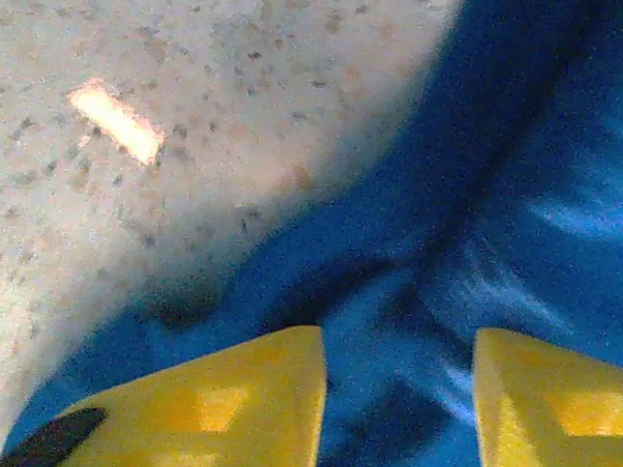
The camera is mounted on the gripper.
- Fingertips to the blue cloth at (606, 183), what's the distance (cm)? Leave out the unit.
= 5.0
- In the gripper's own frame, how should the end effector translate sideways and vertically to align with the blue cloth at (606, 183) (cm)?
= right: 3.9, up: 2.1
